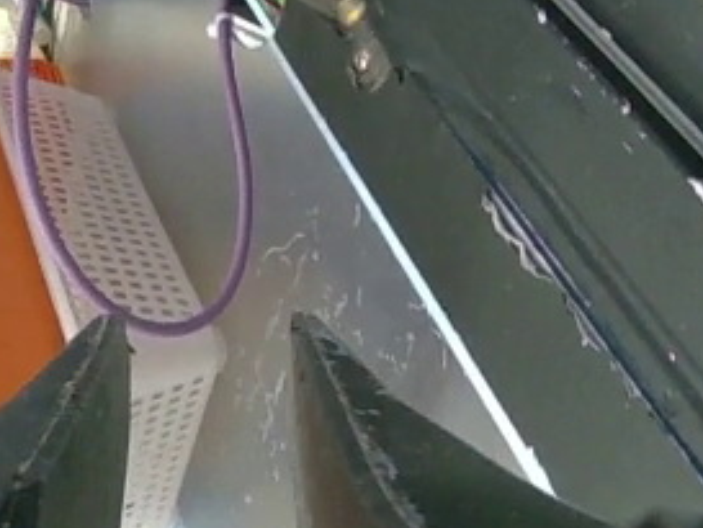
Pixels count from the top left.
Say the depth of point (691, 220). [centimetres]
About 31.2 centimetres from the camera.

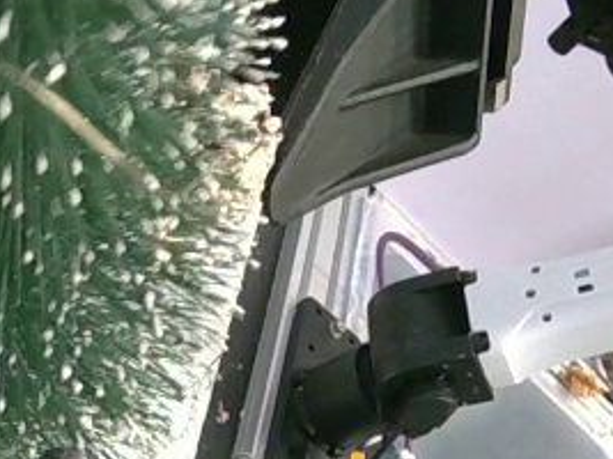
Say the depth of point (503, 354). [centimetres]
About 54.9 centimetres from the camera.

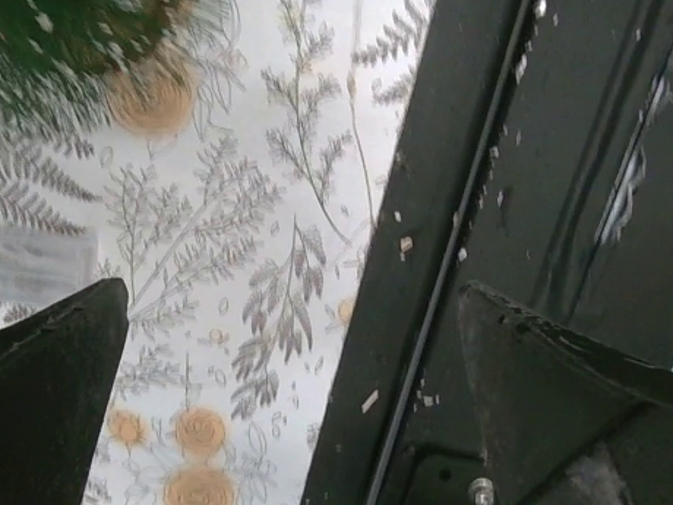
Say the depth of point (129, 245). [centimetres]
About 26.7 centimetres from the camera.

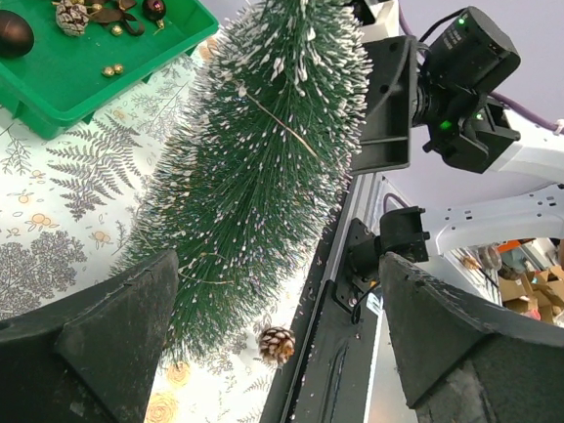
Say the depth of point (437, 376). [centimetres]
About 9.3 centimetres from the camera.

